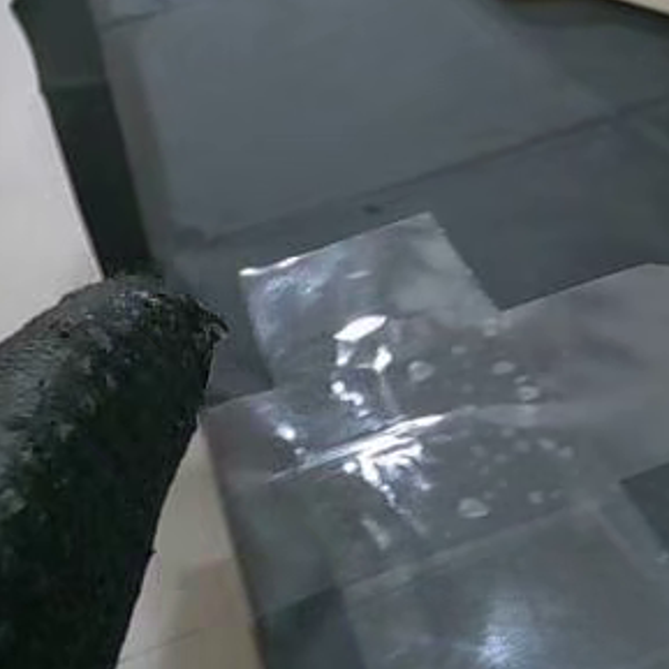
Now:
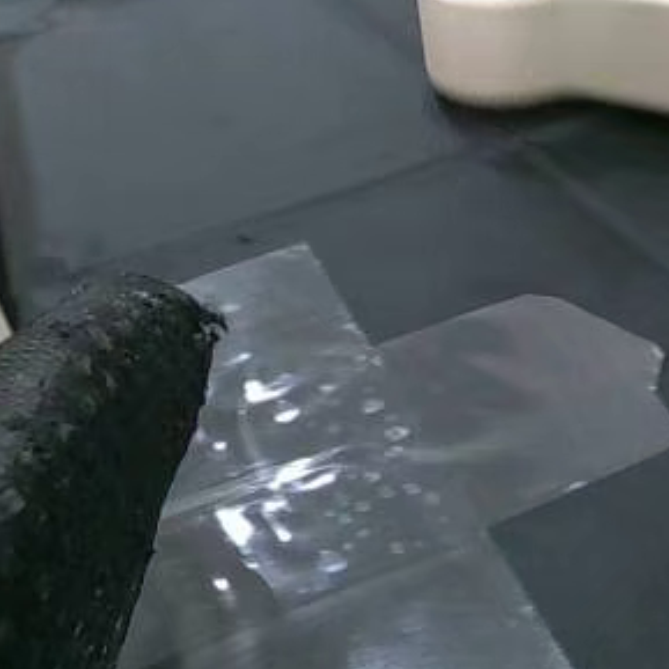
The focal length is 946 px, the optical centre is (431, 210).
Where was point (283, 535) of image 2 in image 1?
[426, 484]
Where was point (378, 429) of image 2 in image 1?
[510, 388]
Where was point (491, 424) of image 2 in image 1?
[619, 385]
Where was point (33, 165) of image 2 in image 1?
[163, 139]
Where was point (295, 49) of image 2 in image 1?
[404, 26]
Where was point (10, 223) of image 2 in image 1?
[146, 194]
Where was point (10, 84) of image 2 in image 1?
[134, 62]
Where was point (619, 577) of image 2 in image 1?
out of view
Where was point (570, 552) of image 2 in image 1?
out of view
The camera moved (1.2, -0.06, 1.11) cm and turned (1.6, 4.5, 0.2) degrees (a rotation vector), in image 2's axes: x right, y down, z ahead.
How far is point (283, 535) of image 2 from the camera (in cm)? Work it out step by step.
Match in image 1: (426, 484)
Lens distortion: small
With the camera's turn undone = (426, 484) rotated by (-1.6, -4.5, -0.2) degrees = (352, 514)
Shift in x = 352 - 283 = 69 px
Pixels from centre = 352 - 431 = -79 px
Depth = (focal length * move right - pixels from centre * move ahead) / shift = (946 * 1.2 - (-79) * 1.11) / 69 = (1135.2 - (-87.69)) / 69 = 1222.89 / 69 = 17.7 cm
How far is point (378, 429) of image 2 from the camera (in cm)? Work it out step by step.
Match in image 1: (510, 388)
Lens distortion: small
With the camera's turn undone = (510, 388) rotated by (-1.6, -4.5, -0.2) degrees = (436, 415)
Shift in x = 436 - 378 = 58 px
Pixels from centre = 436 - 431 = 5 px
Depth = (focal length * move right - pixels from centre * move ahead) / shift = (946 * 1.2 - 5 * 1.11) / 58 = (1135.2 - 5.55) / 58 = 1129.65 / 58 = 19.5 cm
